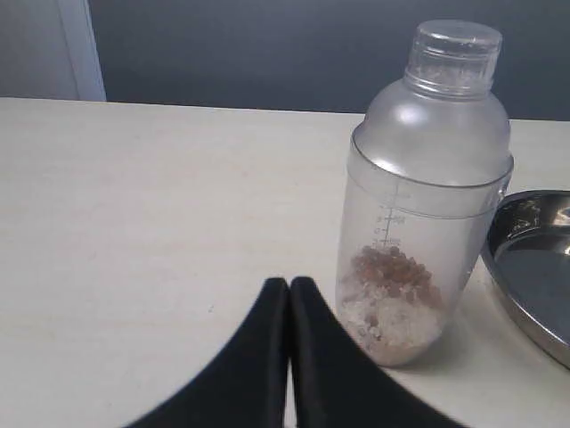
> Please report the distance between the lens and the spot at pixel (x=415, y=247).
9.8 in
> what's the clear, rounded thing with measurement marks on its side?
it looks like a clear cocktail shaker or similar container with some reddish-brown bits inside.
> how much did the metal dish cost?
can't tell from the photo.
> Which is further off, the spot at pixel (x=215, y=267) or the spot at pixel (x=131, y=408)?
the spot at pixel (x=215, y=267)
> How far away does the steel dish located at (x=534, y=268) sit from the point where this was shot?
16.2 in
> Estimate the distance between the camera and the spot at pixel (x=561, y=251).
17.1 in
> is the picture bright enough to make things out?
yes, it's evenly lit and bright enough to see things clearly, though a bit soft.
